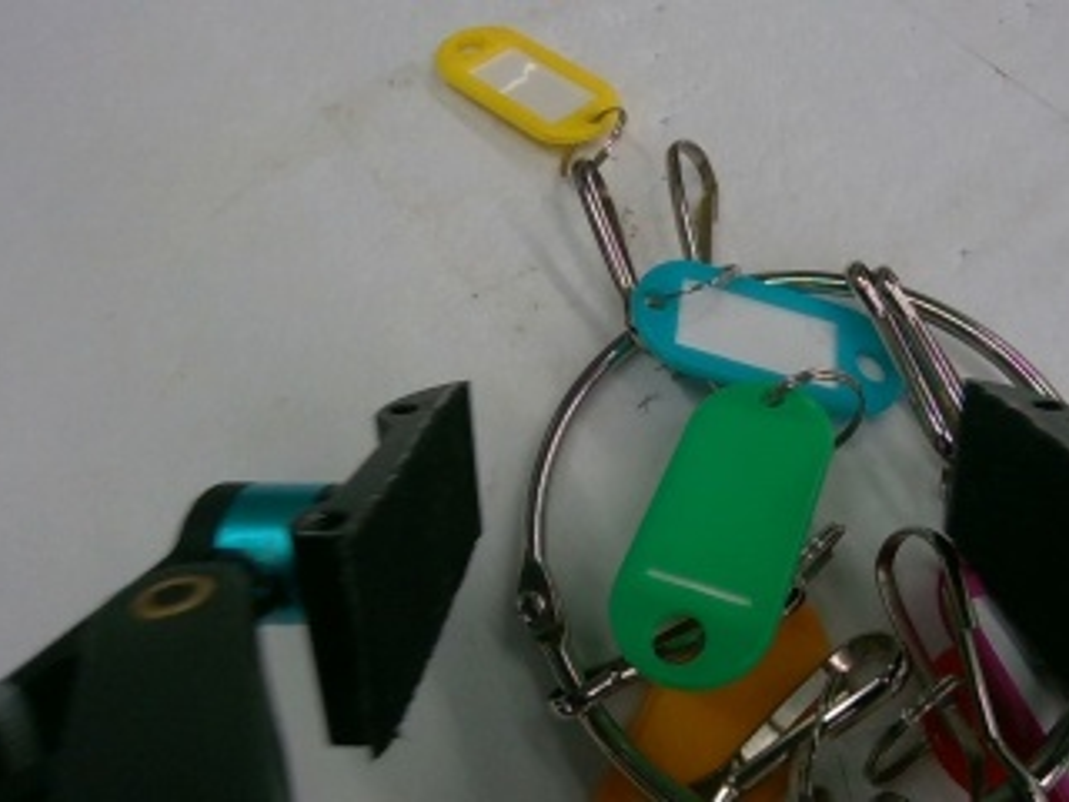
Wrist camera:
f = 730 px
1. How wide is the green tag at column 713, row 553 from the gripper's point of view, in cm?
About 2.0 centimeters.
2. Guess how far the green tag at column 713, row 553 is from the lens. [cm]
About 9.4 centimeters.
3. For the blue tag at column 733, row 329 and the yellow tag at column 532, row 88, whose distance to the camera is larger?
The yellow tag.
